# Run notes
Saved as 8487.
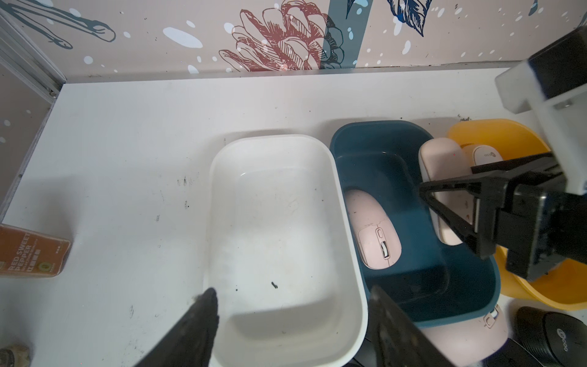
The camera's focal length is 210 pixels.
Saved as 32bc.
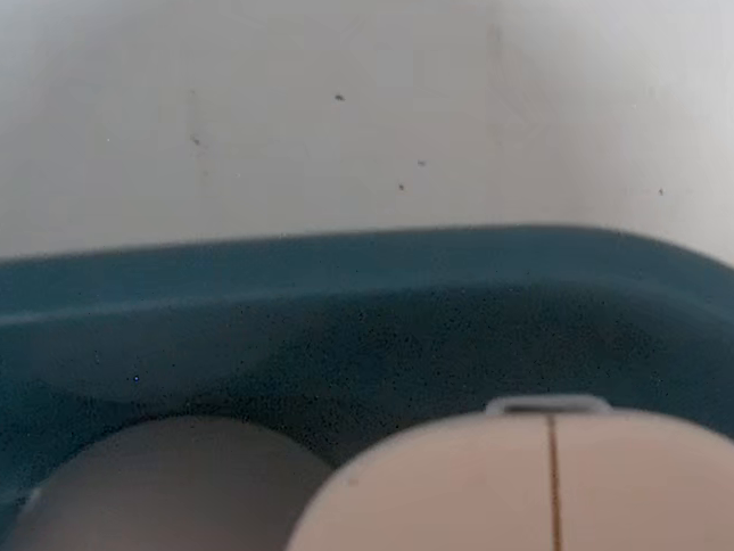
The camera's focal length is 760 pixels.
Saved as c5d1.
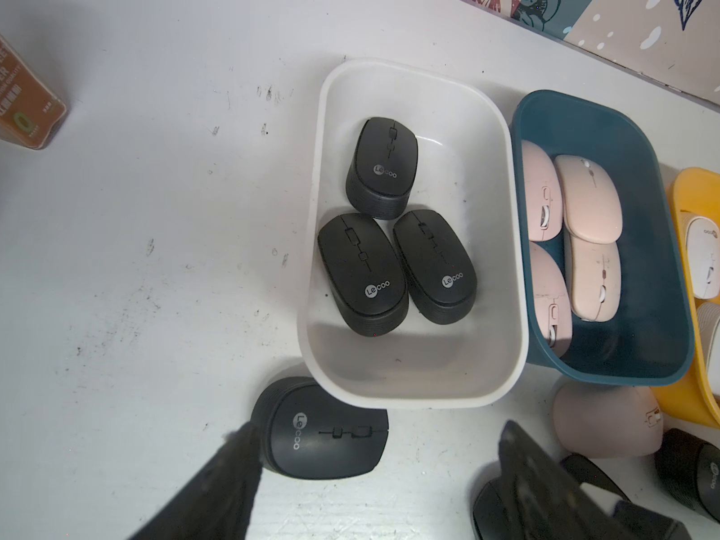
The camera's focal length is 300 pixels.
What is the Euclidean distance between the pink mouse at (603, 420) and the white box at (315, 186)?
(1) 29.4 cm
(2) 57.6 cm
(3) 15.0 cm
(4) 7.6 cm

1

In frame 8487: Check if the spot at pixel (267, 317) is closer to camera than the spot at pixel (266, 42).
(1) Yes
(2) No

1

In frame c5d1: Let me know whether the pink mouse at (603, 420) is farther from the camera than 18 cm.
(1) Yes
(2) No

1

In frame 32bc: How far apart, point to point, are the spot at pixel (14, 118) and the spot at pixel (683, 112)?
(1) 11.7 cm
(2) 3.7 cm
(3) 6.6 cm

1

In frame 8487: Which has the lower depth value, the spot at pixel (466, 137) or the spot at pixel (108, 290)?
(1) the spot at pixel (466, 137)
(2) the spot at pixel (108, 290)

2

